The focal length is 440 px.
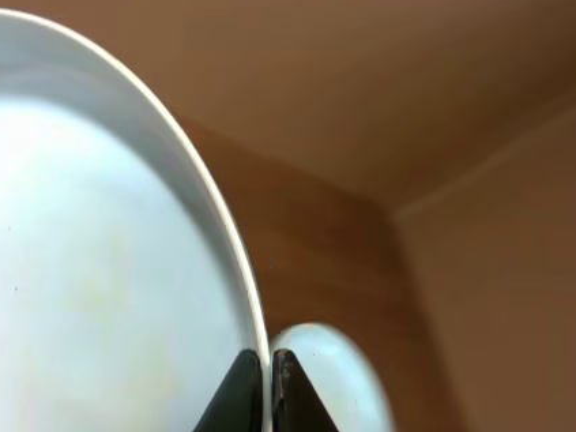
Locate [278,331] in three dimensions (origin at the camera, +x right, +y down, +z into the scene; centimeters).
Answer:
(-1.1, 12.8, 49.3)

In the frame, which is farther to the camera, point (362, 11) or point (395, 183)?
point (395, 183)

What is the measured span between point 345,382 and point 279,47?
39.1cm

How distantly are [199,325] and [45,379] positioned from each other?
0.06 metres

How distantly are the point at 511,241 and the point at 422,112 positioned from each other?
0.24 m

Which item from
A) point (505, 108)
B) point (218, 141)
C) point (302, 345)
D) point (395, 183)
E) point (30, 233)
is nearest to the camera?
point (30, 233)

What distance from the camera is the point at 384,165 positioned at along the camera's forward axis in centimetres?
74.0

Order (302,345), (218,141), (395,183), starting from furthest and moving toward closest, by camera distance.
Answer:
1. (395,183)
2. (218,141)
3. (302,345)

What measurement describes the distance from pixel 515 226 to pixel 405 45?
0.33 meters

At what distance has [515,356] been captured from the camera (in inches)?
24.69

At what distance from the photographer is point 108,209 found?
0.373 feet

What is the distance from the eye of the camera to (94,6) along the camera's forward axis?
41.2cm

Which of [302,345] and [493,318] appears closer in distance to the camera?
[302,345]

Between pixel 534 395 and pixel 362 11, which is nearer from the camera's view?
pixel 362 11

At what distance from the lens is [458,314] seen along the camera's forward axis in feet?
2.31

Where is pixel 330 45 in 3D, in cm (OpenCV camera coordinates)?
(4.8, -19.8, 51.3)

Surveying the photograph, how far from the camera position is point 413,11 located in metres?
0.50

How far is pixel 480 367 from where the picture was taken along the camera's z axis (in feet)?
2.15

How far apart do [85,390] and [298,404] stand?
0.08m

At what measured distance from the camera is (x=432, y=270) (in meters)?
0.76

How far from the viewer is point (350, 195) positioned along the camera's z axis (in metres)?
0.78

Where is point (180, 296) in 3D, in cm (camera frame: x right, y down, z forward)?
(-2.7, 2.0, 10.8)

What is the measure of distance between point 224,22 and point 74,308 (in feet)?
1.34
